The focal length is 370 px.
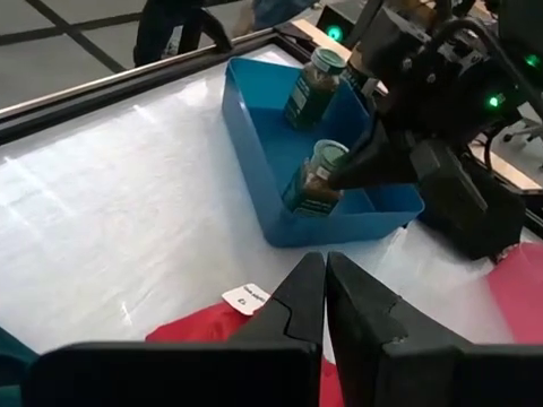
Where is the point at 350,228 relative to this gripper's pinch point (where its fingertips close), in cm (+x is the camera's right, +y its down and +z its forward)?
(6.8, 0.7, 28.0)

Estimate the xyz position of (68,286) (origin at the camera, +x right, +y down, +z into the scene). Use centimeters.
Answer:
(-15.8, 6.5, 29.4)

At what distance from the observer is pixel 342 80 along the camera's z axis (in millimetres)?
530

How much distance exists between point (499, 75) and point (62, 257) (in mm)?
348

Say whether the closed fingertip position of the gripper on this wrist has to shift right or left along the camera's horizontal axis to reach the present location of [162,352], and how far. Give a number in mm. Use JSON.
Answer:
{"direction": "left", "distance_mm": 27}

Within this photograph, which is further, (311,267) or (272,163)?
(272,163)

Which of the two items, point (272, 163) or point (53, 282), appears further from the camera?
point (272, 163)

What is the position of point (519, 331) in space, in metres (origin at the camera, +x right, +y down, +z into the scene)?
(0.296, 0.153, 0.414)

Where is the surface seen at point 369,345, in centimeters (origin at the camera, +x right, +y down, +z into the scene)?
(1.7, 2.5, 6.3)

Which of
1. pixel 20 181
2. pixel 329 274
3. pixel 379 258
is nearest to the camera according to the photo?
pixel 329 274

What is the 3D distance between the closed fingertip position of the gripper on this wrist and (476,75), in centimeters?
19.4

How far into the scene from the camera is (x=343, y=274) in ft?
0.281

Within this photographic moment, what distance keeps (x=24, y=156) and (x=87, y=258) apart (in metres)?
0.125

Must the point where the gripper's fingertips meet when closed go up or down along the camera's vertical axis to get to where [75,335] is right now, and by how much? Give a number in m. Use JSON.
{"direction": "down", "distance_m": 0.076}

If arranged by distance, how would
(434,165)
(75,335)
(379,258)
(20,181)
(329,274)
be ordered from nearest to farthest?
(329,274) < (434,165) < (75,335) < (20,181) < (379,258)

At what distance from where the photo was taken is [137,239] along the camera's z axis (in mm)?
339

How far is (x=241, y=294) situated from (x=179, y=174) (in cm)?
15.3

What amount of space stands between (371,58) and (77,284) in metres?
0.276

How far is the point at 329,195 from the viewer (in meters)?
0.344

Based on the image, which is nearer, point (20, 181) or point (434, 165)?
point (434, 165)

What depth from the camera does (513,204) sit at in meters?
0.510

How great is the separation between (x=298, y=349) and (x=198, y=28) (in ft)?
2.069

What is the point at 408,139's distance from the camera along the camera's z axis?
0.259 m

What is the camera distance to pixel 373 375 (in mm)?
61

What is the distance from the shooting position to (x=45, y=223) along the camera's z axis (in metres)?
0.320

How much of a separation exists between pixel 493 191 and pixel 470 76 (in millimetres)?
361

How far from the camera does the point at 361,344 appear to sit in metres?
0.067
